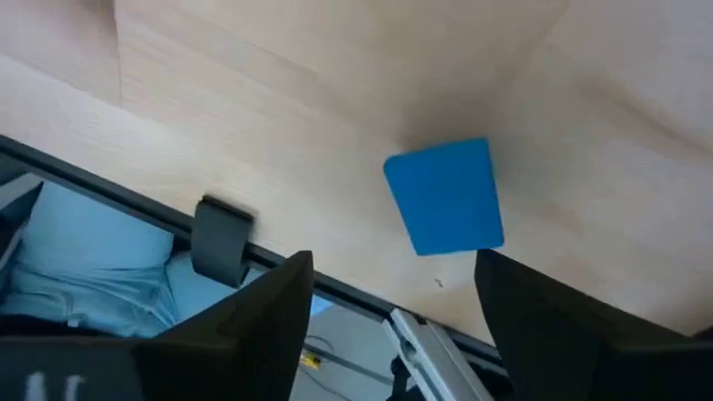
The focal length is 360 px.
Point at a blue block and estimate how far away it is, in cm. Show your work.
Pixel: (446, 194)
Opposite edges: (397, 208), (496, 191)
Apparent size = √((496 - 397)² + (208 - 191)²) = 100 px
True size ≈ 2.9 cm
Distance from the camera = focal length · true size / apparent size = 360 · 2.9 / 100 = 10.4 cm
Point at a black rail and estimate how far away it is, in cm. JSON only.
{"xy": [111, 192], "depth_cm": 17.7}
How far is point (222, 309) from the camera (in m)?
0.068
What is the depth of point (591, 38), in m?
0.092
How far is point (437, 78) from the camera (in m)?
0.107
